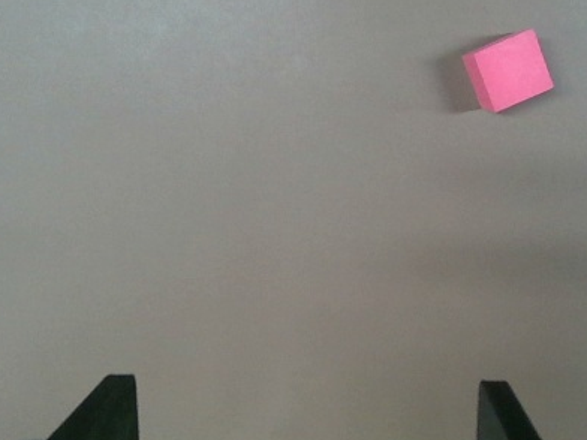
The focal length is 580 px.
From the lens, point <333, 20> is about 58.2 centimetres away.
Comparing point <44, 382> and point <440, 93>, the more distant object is point <44, 382>.
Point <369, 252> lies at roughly 63.8 centimetres from the camera.
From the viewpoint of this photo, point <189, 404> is 70.9 centimetres away.
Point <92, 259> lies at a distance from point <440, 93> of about 42.7 centimetres.
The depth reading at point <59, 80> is 62.9 centimetres.
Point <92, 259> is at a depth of 67.7 centimetres.
